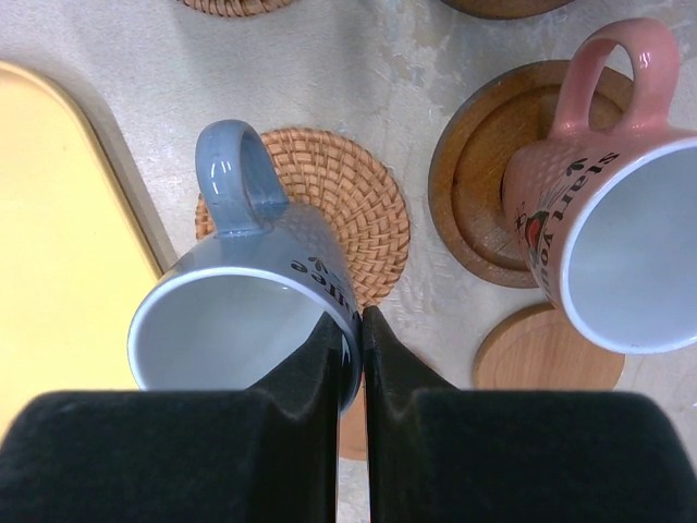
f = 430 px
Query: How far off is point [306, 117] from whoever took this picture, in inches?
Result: 7.7 inches
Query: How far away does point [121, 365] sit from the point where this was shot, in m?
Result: 0.250 meters
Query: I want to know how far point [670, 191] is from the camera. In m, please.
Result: 0.153 meters
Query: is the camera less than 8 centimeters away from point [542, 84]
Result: no
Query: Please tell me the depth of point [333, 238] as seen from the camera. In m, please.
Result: 0.166 meters
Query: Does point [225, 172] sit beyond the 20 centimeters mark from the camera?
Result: no
